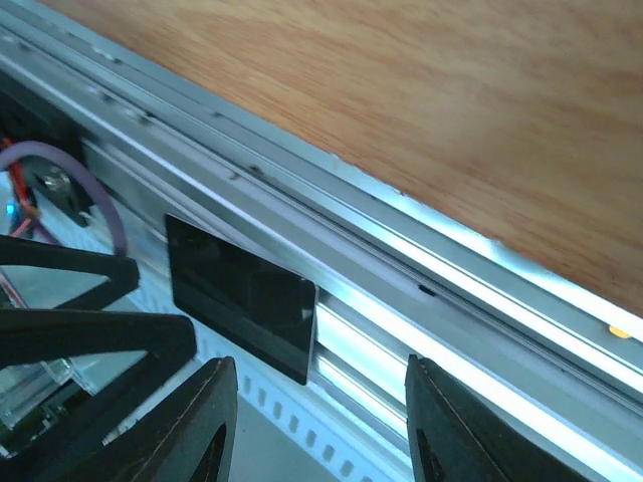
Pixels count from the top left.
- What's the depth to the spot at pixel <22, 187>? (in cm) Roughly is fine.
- 26 cm.
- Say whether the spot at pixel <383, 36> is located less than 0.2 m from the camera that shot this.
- Yes.
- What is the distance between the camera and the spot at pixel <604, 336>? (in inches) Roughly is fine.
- 4 in.
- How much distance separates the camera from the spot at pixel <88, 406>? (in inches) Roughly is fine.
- 5 in.
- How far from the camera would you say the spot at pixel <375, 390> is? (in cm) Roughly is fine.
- 15 cm.
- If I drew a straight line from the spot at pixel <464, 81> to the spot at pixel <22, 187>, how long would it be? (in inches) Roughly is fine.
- 11 in.
